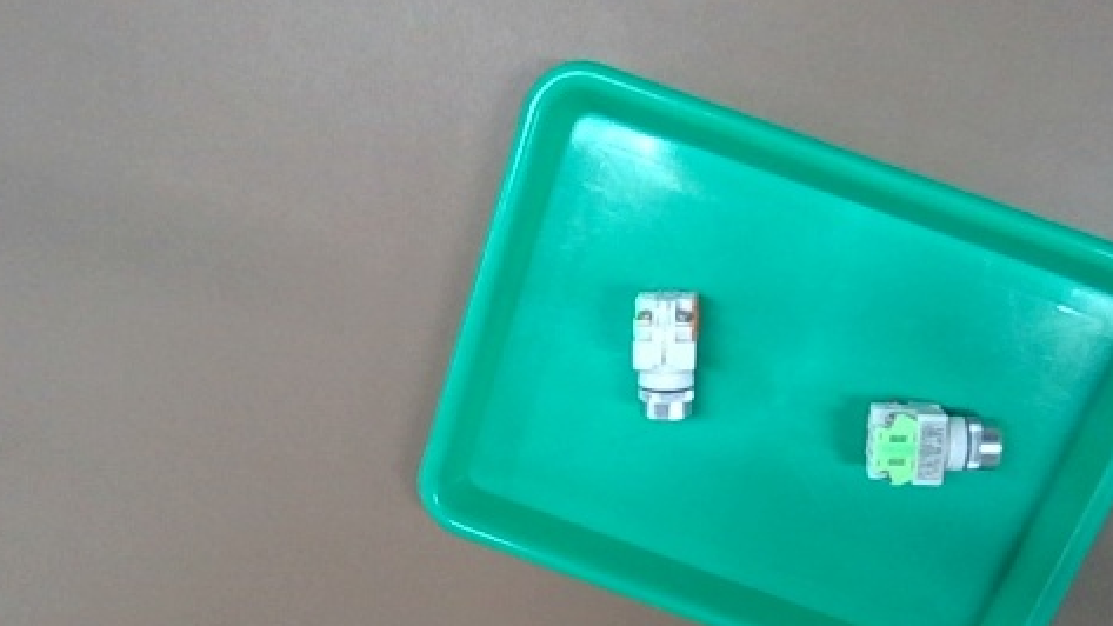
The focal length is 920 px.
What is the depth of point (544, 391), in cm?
49.5
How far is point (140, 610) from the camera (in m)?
0.563
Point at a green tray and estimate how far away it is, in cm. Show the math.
Pixel: (855, 283)
Edges: (475, 284), (1111, 505)
Apparent size = √((1111 − 475)² + (505 − 284)²) = 673 px
Real size ≈ 33.5 cm
Depth = focal length × real size / apparent size = 920 × 33.5 / 673 = 45.8 cm
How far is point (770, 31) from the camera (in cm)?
43.3
